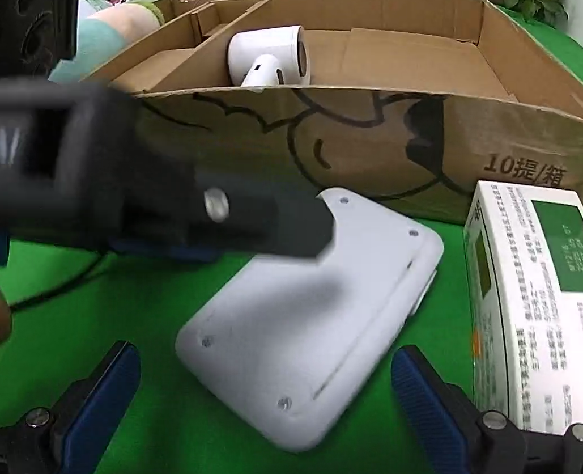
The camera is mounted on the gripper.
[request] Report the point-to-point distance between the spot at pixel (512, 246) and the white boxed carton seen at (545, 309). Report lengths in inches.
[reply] The distance from the spot at pixel (512, 246) to the white boxed carton seen at (545, 309) is 1.2 in.
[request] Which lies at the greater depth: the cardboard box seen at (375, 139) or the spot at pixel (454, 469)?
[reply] When the cardboard box seen at (375, 139) and the spot at pixel (454, 469) are compared by camera distance, the farther is the cardboard box seen at (375, 139).
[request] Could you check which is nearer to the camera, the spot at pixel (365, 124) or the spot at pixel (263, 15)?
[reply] In this photo, of the spot at pixel (365, 124) and the spot at pixel (263, 15), the one closer to the camera is the spot at pixel (365, 124).
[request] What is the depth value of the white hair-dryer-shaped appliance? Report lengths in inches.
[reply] Along the camera's viewing axis, the white hair-dryer-shaped appliance is 9.6 in out.
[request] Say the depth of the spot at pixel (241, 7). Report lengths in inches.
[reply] From where the picture was taken, the spot at pixel (241, 7) is about 13.8 in away.
